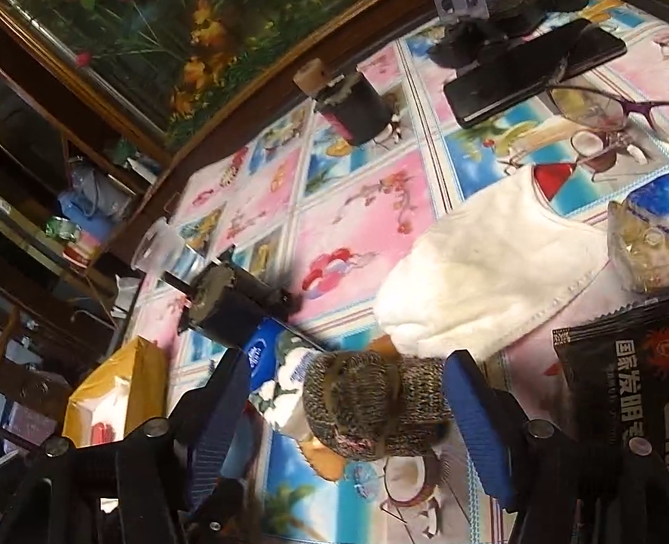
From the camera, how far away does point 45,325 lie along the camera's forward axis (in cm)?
263.4

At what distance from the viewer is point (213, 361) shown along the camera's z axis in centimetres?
31.3

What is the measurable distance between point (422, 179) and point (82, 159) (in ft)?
6.33

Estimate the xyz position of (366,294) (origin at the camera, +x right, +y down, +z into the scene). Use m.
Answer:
(0.021, 0.015, 0.234)

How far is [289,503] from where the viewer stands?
0.597 feet

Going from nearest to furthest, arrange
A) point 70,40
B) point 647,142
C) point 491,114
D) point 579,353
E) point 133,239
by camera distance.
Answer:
point 579,353
point 647,142
point 491,114
point 70,40
point 133,239

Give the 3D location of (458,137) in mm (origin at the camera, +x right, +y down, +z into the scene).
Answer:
(96, -104, 259)

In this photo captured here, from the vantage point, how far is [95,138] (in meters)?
1.38

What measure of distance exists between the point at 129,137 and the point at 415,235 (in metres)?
1.57

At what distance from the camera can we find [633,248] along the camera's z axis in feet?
0.33

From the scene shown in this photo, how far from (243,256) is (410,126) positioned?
215 millimetres

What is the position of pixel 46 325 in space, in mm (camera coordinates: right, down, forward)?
(-2721, 533, 2637)

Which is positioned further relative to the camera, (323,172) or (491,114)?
(323,172)

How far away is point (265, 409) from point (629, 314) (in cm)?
19.0

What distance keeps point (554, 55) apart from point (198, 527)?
0.41 m

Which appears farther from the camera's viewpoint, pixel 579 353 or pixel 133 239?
pixel 133 239

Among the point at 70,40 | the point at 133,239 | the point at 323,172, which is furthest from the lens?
the point at 133,239

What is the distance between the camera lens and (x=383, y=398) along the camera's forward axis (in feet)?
0.45

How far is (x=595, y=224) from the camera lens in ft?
0.49

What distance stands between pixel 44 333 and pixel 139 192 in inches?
98.34

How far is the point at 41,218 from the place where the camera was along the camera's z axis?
1.71 metres

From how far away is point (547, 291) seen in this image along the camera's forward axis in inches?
5.72
